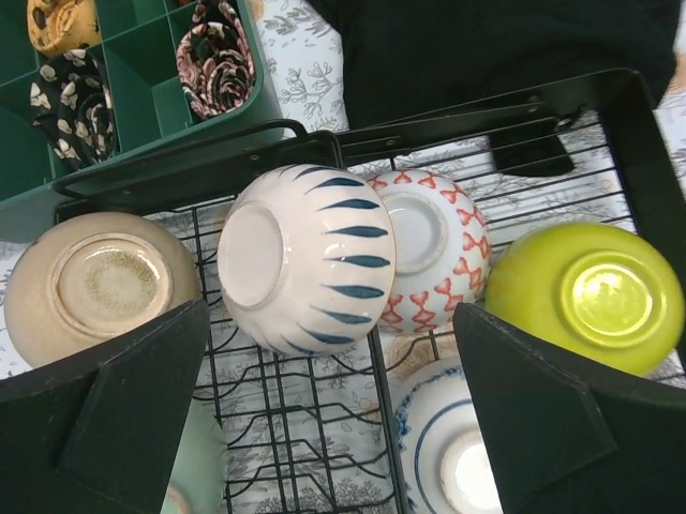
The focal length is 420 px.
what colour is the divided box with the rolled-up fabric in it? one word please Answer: green
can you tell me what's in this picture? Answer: several bowls are sitting upside down or tipped over in a dark wire rack, with a green divided box holding rolled fabric next to it and two dark gripper fingers in front.
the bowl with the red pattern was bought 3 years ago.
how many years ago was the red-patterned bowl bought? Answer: it was bought 3 years ago.
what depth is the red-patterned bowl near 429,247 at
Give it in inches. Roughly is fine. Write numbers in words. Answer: Ten inches
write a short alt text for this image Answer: assorted bowls in a dark wire dish rack, seen from a gripper's camera.
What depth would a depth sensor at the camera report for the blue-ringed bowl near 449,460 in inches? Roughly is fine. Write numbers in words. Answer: Nine inches
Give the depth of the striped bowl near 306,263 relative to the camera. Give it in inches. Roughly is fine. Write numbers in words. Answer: Eight inches
